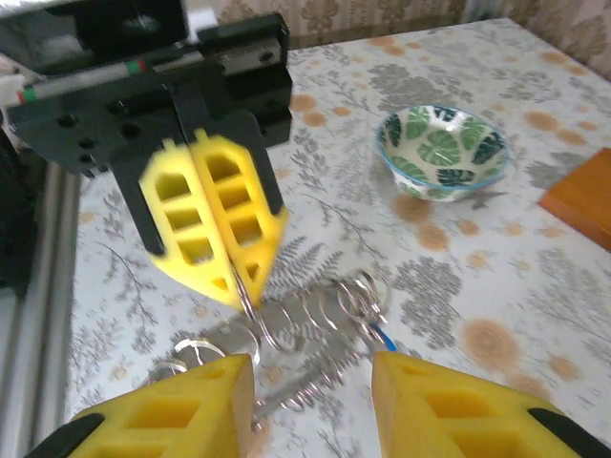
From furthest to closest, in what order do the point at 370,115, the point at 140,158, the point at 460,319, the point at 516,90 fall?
1. the point at 516,90
2. the point at 370,115
3. the point at 460,319
4. the point at 140,158

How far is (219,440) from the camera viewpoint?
6.2 cm

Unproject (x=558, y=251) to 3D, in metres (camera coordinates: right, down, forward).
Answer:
(0.231, 0.021, 0.341)

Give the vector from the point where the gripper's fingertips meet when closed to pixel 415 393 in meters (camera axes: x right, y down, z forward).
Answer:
(0.019, -0.005, -0.025)

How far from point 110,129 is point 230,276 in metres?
0.069

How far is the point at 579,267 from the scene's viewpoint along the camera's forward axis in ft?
1.081

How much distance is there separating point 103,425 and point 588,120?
58.8 cm

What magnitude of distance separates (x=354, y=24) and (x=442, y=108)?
375mm

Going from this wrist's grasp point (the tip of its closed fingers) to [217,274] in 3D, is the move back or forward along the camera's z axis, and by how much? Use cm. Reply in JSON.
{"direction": "forward", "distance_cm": 3.9}

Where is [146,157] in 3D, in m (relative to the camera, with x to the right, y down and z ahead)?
(-0.055, -0.024, 0.125)

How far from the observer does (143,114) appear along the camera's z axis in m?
0.130

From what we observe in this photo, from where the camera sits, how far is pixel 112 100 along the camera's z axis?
12.4 cm

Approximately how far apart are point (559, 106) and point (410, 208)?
0.961ft

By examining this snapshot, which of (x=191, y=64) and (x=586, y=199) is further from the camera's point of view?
(x=586, y=199)

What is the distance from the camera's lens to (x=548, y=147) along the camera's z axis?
434 millimetres

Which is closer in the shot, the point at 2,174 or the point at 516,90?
the point at 2,174

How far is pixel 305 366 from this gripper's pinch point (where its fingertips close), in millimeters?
194

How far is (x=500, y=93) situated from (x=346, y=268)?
14.41 inches

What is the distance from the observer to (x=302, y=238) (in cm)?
35.1

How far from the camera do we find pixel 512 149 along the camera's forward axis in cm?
43.1

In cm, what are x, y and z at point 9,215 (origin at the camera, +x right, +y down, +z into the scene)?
(-27.6, -1.3, 34.0)

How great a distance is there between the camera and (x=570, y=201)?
0.356 metres

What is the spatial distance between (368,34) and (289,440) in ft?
2.239

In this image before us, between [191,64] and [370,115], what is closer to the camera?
[191,64]

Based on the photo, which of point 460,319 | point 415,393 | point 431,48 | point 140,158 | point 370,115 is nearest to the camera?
point 415,393

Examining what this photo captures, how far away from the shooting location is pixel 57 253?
34.6 cm

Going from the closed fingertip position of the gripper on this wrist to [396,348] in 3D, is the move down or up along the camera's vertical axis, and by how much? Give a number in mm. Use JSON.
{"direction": "down", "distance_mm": 56}
